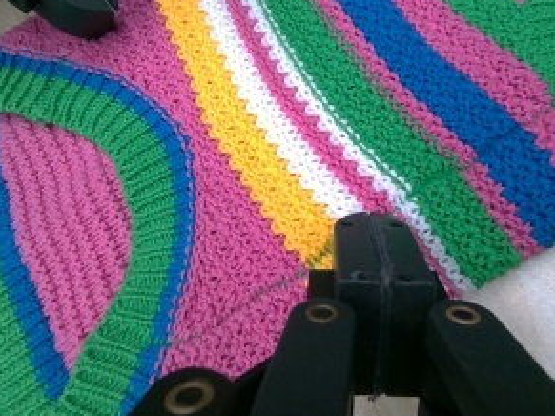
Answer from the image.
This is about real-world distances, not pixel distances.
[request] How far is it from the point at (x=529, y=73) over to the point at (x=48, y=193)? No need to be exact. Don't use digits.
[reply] One hundred fifty-five millimetres.
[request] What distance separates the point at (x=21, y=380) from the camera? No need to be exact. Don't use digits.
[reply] One hundred twenty-seven millimetres.
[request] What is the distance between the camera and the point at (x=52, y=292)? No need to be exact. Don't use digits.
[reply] One hundred thirty-six millimetres.
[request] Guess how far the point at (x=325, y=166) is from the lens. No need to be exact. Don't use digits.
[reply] One hundred eighteen millimetres.
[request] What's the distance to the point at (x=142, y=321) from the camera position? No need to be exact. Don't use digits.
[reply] One hundred nineteen millimetres.
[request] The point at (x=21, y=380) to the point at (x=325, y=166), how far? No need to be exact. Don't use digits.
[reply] One hundred six millimetres.
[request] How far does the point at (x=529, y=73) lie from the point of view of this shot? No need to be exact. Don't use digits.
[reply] One hundred nine millimetres.
